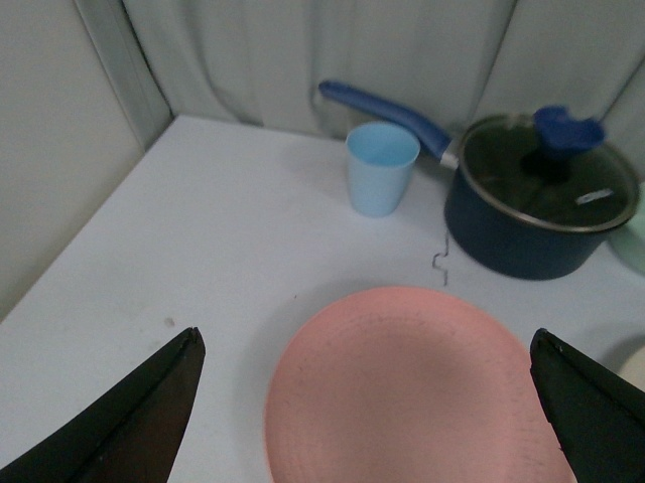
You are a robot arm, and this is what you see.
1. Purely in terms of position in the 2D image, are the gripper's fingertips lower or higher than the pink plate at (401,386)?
The gripper's fingertips are higher in the 2D image.
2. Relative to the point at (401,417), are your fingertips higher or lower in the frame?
The fingertips are higher in the frame.
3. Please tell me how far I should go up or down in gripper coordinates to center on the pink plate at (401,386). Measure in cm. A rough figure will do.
It's 20 centimetres down.
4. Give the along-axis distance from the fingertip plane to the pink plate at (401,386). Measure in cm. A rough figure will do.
16 centimetres or so.
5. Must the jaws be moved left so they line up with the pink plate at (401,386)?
No
